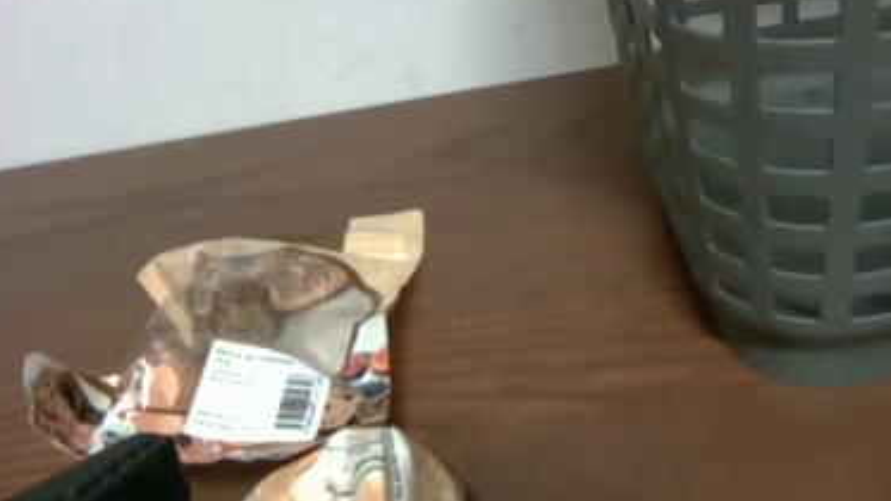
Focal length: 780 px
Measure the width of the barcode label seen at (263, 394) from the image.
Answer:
4.8 centimetres
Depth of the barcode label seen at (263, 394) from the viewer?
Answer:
30.3 centimetres
